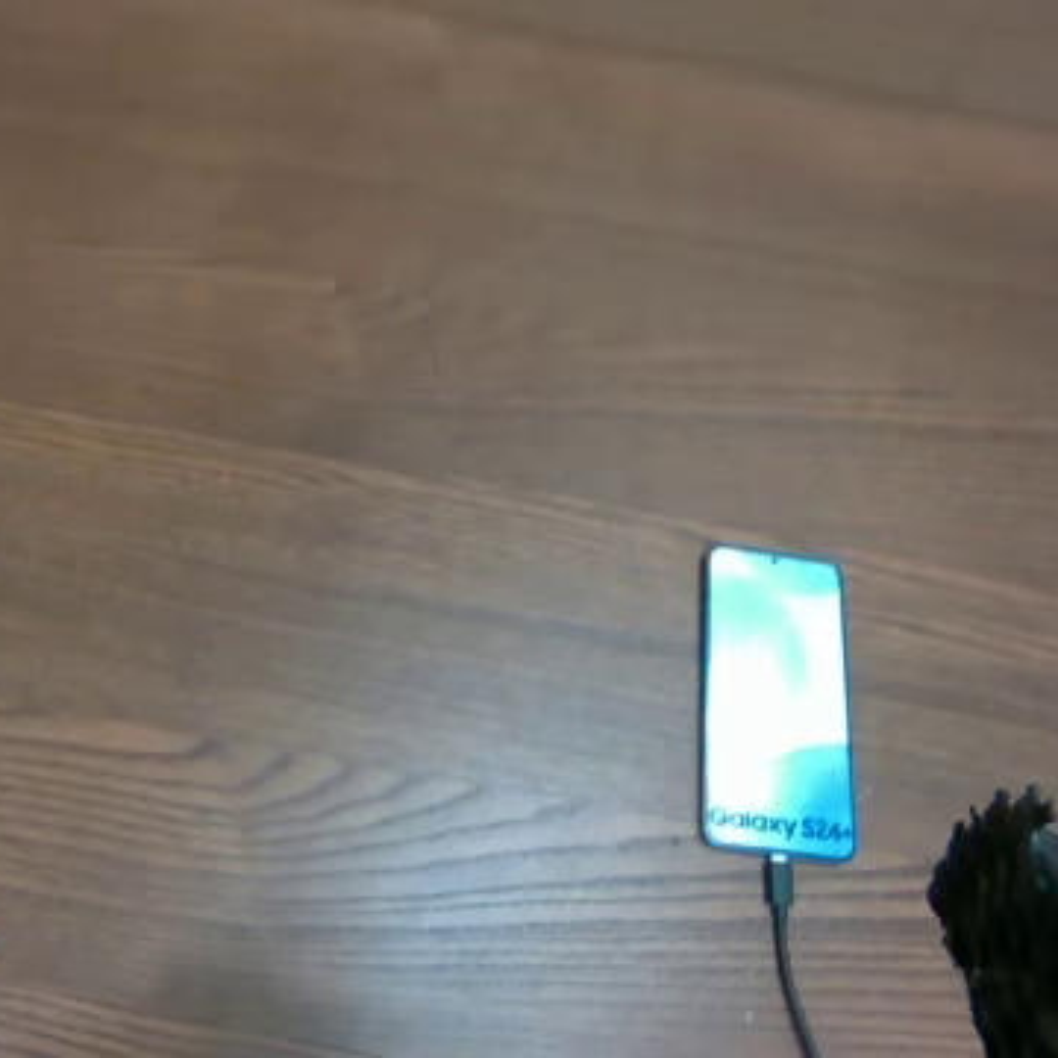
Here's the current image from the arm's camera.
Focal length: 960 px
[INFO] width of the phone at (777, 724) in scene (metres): 0.08
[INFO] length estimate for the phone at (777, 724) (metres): 0.16
